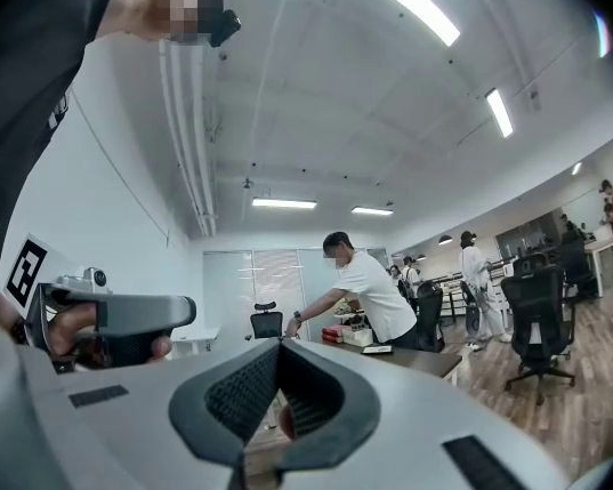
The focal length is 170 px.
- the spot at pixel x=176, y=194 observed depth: 2.37 metres
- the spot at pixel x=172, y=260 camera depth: 2.13 metres
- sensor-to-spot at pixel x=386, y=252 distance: 5.53 metres
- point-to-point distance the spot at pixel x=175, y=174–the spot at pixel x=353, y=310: 4.09 metres
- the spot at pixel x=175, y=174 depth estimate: 2.25 metres
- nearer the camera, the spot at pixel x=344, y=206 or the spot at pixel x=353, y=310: the spot at pixel x=353, y=310
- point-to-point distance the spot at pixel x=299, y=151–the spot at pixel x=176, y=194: 2.36 metres
